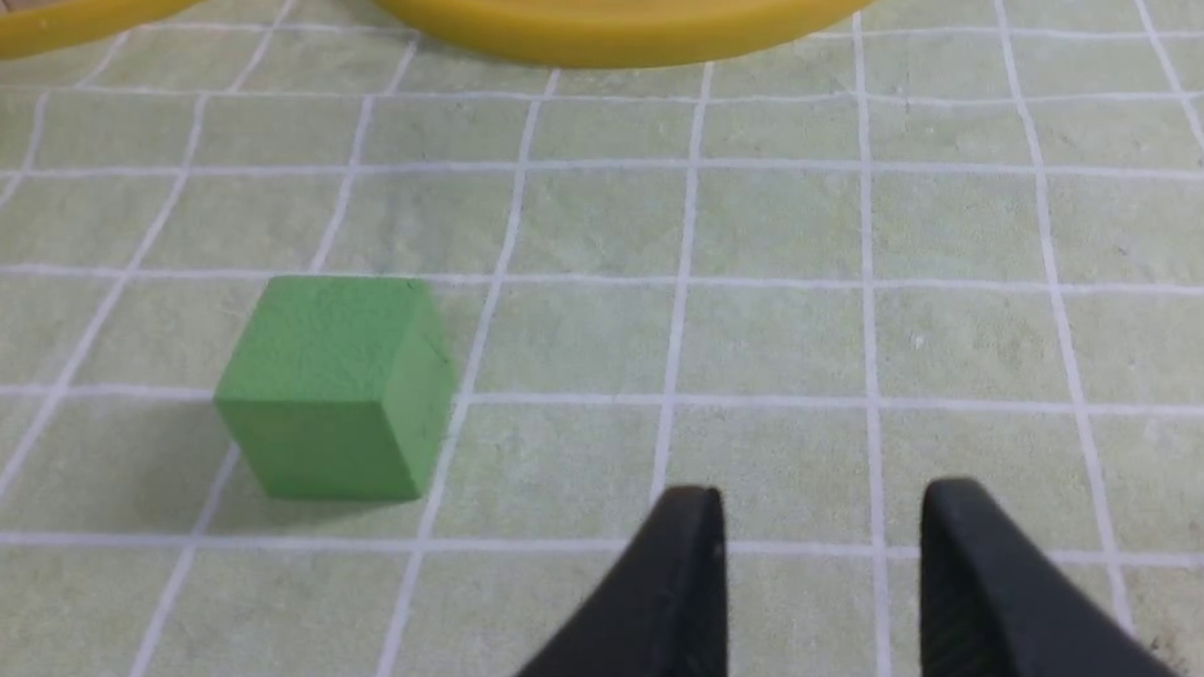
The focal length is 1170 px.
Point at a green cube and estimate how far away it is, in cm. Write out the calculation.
Position in the image: (338, 383)
Opposite edges: (218, 385), (453, 390)
Span in the image = sqrt((453 - 218)^2 + (390 - 385)^2) = 235 px
Actual span: about 5.0 cm
Depth = focal length * actual span / span in the image = 1170 * 5.0 / 235 = 24.9 cm
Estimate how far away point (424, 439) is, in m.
0.254
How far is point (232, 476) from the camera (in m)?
0.259
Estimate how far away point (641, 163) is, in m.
0.334
